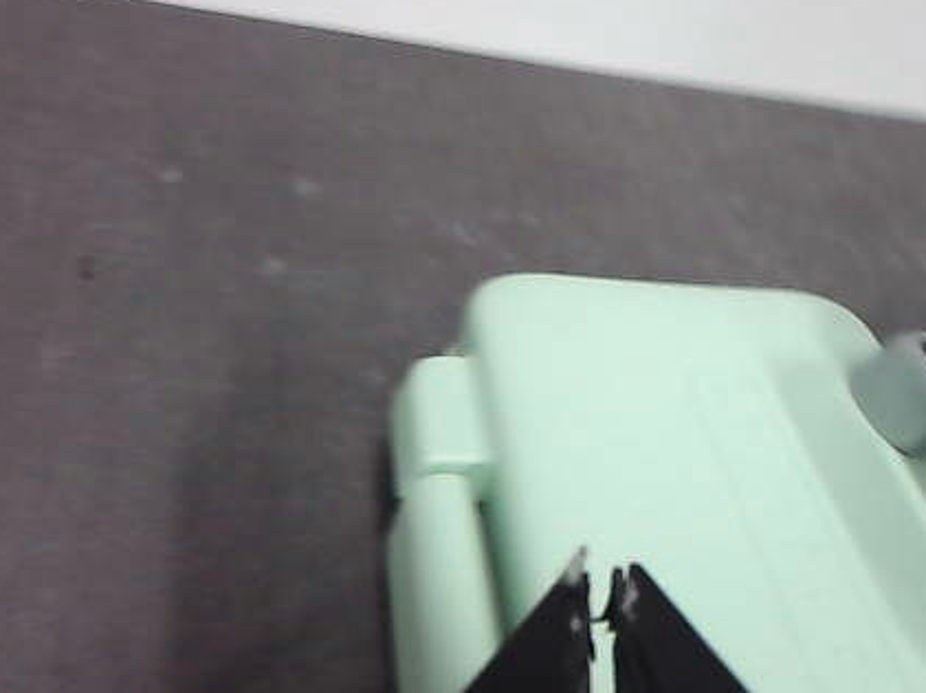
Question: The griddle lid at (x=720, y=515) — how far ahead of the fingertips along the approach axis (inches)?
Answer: 6.1 in

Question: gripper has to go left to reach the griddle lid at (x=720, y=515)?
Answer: no

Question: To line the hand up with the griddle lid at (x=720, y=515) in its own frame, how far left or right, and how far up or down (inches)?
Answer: 1.3 in to the right, then 3.0 in down

